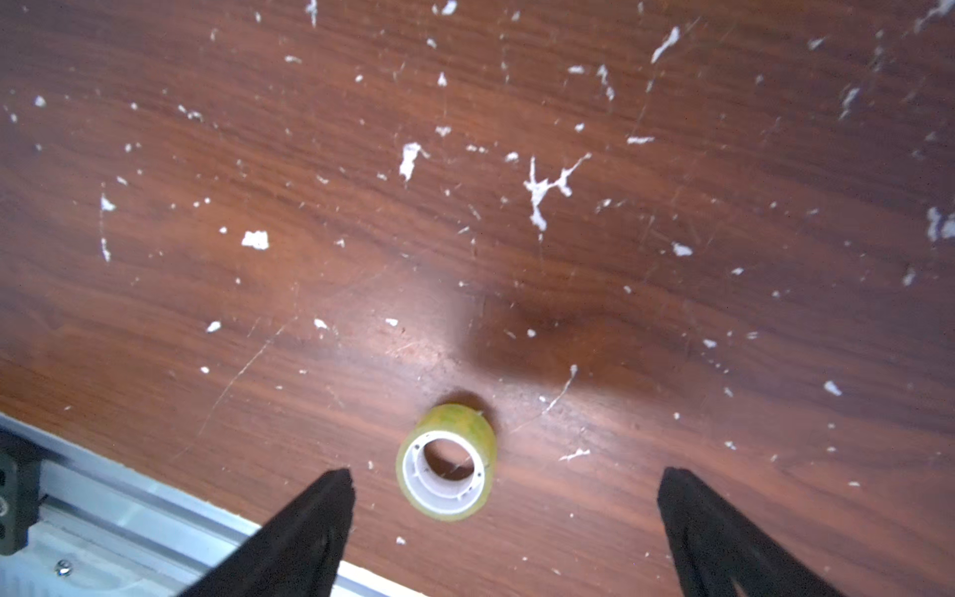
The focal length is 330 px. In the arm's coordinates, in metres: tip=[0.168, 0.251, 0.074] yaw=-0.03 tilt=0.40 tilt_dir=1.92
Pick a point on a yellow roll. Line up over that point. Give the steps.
Yellow roll: at (449, 500)
Where the gripper would land: (522, 406)
Gap right in the picture ≈ -0.032 m
Gap up in the picture ≈ -0.037 m
Picture right, in the arm's axes = (cos(yaw), sin(yaw)) = (cos(-0.03), sin(-0.03)) = (1.000, -0.030)
Picture up, in the arm's axes = (-sin(yaw), cos(yaw)) = (0.030, 1.000)
Move = gap right * picture right + gap up * picture up = -0.032 * (1.000, -0.030) + (-0.037) * (0.030, 1.000) = (-0.033, -0.036) m
New position = tip + move = (0.168, 0.251) + (-0.033, -0.036) = (0.135, 0.215) m
Length of the move = sqrt((-0.033)^2 + (-0.036)^2) = 0.049 m
Lined up to begin with (within 0.02 m)? 0.049 >= 0.02, so no
